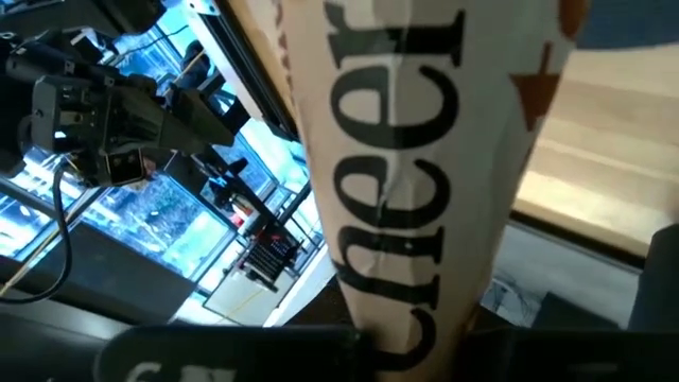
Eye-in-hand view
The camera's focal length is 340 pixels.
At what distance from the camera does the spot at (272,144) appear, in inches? I'd say 148.6 inches.
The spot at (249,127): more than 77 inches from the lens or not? Yes
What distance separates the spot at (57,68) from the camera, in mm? Approximately 310 millimeters.
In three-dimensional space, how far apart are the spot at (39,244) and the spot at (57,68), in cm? Around 379.7 centimeters.
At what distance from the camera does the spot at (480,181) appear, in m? Roughly 0.057 meters.
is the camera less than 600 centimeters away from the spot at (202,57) Yes
